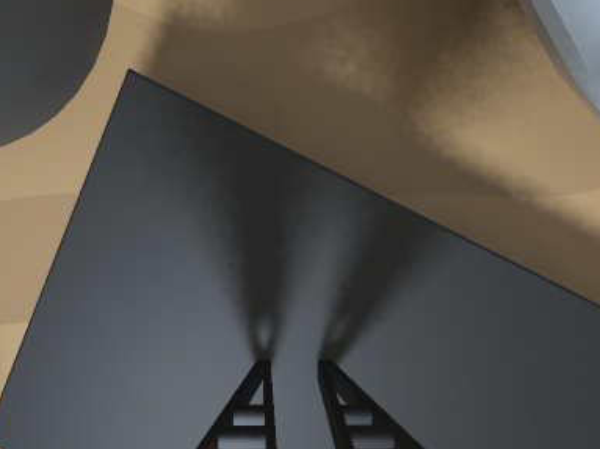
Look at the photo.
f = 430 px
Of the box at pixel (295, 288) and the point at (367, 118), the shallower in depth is the box at pixel (295, 288).
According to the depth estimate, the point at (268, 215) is 0.10 metres from the camera.
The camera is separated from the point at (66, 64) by 0.10 metres.
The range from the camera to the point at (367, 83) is 0.13 metres.
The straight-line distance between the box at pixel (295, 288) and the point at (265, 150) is 0.03 metres.
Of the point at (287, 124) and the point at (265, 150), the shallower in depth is the point at (265, 150).
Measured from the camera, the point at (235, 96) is 0.12 metres away.
